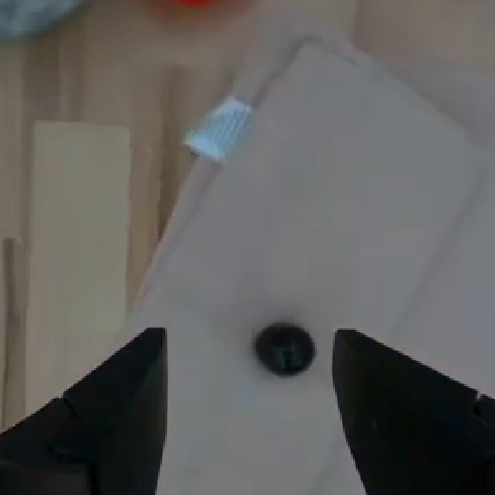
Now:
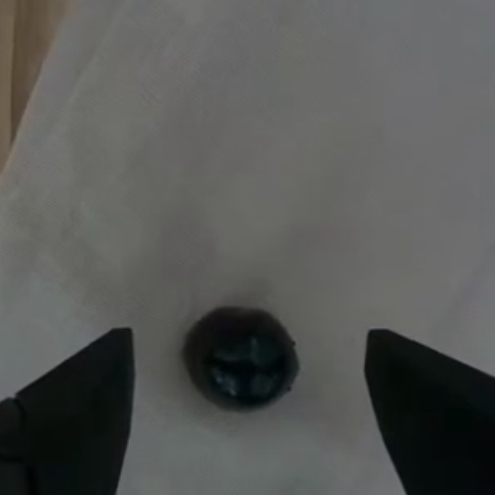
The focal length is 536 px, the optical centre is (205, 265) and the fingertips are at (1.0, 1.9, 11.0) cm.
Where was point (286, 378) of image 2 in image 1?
[314, 360]
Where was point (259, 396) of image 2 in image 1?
[295, 368]
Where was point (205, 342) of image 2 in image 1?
[265, 340]
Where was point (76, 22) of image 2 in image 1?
[193, 183]
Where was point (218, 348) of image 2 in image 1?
[272, 344]
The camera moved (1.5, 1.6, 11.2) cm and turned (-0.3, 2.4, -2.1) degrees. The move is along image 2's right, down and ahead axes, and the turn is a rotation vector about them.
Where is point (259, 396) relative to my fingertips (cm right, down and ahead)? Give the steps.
Same point in image 1: (295, 368)
Lens distortion: small, but the parallax is too slight for a reliable depth
Depth by eye ≈ 12.4 cm
Right of the camera = (x − centre x) × depth / focal length = (259 − 205) × 12.4 / 536 = 1.2 cm
Down from the camera = (y − centre y) × depth / focal length = (396 − 265) × 12.4 / 536 = 3.0 cm
From the fingertips = (right, down, depth) − fingertips = (1.2, 3.0, 12.4) − (1.0, 1.9, 11.0) = (0.2, 1.1, 1.4) cm
Is that point where the fingertips would close? maybe
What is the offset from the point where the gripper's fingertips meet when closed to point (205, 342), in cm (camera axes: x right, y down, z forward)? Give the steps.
Same point in image 1: (265, 340)
Lens distortion: small
Corrected for the turn = (265, 340) rotated by (0.3, -2.4, 2.1) degrees = (240, 339)
Shift in x = 240 − 205 = 35 px
Pixels from centre = 240 − 205 = 35 px
Depth = (focal length × move right − pixels from centre × move ahead) / shift = (536 × 1.5 − 35 × 11.2) / 35 = (804 − 392) / 35 = 412 / 35 = 11.8 cm
Right of the camera = (x − centre x) × depth / focal length = (205 − 205) × 11.8 / 536 = 0.0 cm
Down from the camera = (y − centre y) × depth / focal length = (342 − 265) × 11.8 / 536 = 1.7 cm
From the fingertips = (right, down, depth) − fingertips = (0.0, 1.7, 11.8) − (1.0, 1.9, 11.0) = (-1.0, -0.2, 0.8) cm
Is that point where the fingertips would close? maybe
